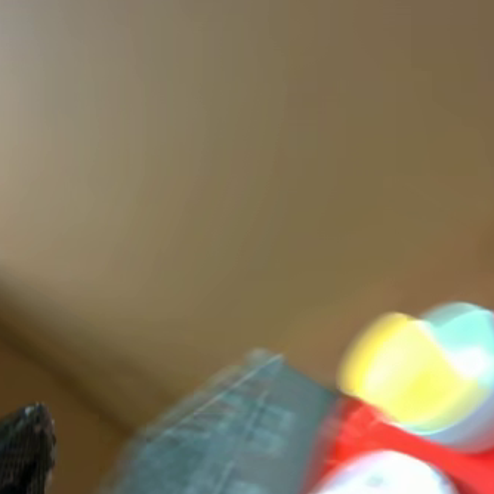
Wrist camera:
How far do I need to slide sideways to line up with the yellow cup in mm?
Right 83 millimeters
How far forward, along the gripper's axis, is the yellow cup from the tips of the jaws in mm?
~214 millimeters
